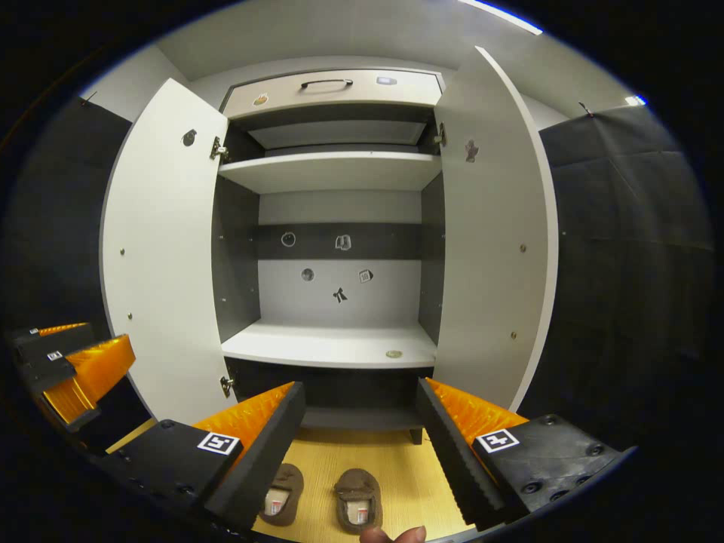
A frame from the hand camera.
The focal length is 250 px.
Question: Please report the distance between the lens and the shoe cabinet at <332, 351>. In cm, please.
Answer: Roughly 49.7 cm from the viewpoint.

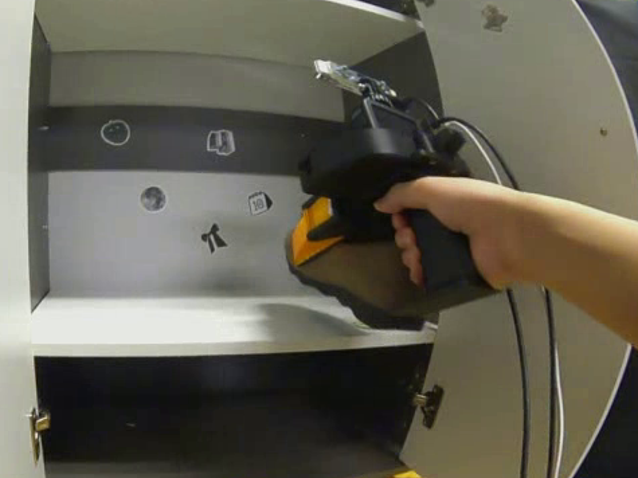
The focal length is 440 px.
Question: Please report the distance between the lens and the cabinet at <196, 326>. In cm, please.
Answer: Roughly 42.9 cm from the viewpoint.

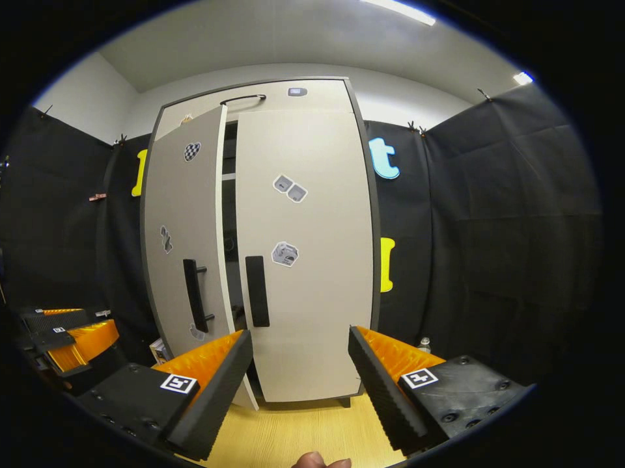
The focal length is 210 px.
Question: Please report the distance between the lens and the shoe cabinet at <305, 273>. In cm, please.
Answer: Roughly 38.1 cm from the viewpoint.

